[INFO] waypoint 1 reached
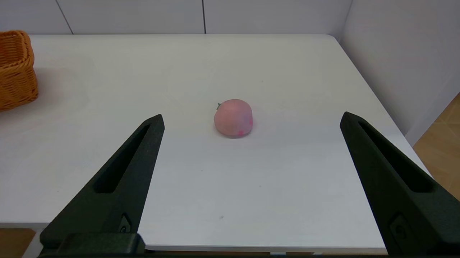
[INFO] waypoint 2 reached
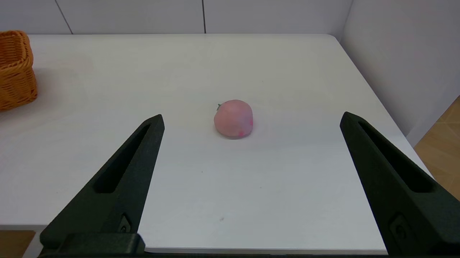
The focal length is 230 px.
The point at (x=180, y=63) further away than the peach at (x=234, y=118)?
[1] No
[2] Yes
[2] Yes
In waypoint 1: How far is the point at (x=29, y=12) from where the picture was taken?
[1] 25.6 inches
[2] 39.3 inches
[1] 25.6 inches
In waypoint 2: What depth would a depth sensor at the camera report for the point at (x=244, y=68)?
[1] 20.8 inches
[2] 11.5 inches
[1] 20.8 inches
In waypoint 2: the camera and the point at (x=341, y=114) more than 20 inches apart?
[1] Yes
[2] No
[2] No
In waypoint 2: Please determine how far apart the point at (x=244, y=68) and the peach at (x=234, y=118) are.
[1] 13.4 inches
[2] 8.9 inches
[2] 8.9 inches
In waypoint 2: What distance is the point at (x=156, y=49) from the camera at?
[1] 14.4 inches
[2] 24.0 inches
[2] 24.0 inches
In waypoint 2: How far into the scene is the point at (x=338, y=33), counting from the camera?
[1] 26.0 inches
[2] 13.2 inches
[1] 26.0 inches
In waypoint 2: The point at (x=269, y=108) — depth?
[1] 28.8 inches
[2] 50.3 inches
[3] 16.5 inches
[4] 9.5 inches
[3] 16.5 inches
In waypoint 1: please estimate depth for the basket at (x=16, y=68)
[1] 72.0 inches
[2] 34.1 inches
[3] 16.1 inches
[3] 16.1 inches
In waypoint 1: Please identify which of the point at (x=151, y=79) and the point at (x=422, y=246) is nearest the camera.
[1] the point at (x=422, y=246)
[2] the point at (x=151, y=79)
[1] the point at (x=422, y=246)
